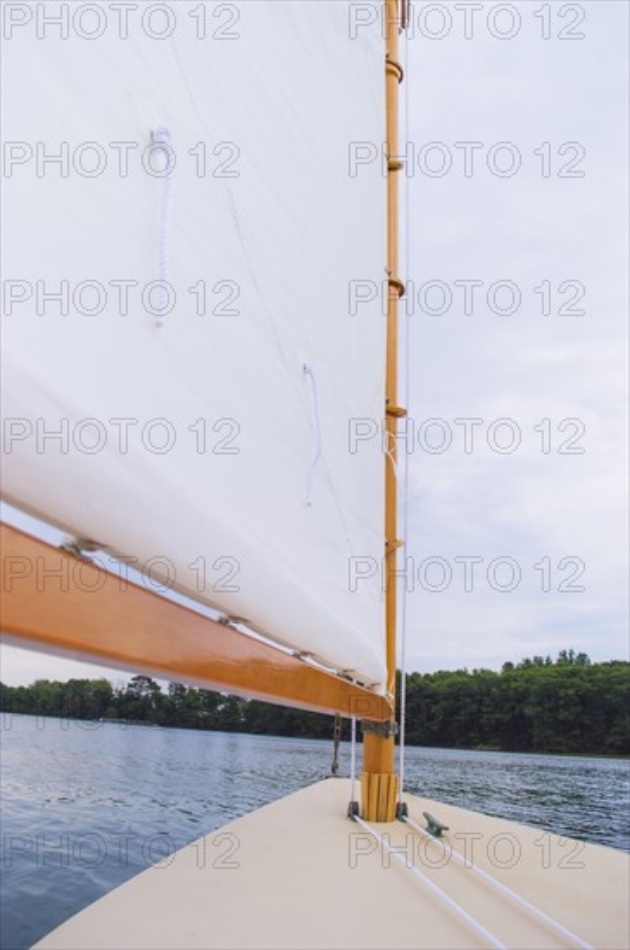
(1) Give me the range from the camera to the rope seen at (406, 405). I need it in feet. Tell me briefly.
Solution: 13.3 ft or so.
